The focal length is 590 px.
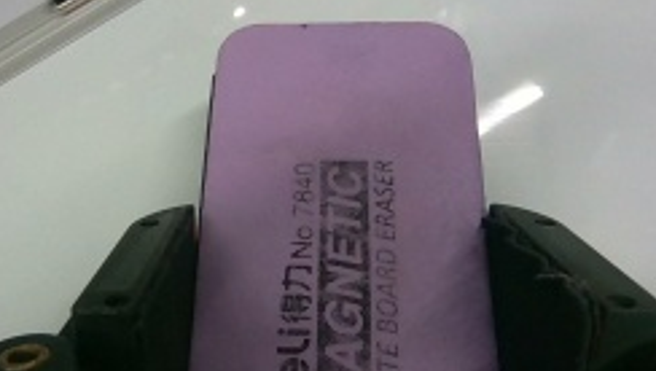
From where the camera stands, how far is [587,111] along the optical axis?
144 mm

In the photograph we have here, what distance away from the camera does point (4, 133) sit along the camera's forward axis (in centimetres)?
15.4

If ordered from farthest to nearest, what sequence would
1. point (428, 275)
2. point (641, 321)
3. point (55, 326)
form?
1. point (55, 326)
2. point (428, 275)
3. point (641, 321)

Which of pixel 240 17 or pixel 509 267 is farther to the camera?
pixel 240 17

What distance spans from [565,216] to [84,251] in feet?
0.367

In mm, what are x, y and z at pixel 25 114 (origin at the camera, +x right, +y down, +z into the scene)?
(-83, -20, 156)

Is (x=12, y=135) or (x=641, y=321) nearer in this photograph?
(x=641, y=321)

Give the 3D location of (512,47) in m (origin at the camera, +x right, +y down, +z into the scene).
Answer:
(0.046, -0.034, 0.153)

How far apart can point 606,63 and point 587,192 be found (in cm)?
3.6

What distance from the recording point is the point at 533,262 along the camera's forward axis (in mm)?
79

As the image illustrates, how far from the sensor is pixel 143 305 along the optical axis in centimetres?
6.8

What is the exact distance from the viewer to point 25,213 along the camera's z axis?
0.143m

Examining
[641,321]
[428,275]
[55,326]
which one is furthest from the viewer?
[55,326]

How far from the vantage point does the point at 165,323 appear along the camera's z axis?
7.4 cm

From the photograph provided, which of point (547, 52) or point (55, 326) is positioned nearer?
point (55, 326)

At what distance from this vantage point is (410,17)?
0.159 meters

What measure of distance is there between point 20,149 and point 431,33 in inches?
4.35

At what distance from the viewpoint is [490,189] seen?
0.137 m

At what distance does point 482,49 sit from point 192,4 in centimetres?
8.0

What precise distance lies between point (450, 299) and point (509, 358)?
0.45 inches

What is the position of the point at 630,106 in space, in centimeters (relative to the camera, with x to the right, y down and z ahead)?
(7.0, -1.8, 14.4)

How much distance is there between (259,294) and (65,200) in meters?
0.081

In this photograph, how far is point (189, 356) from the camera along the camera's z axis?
0.083 meters
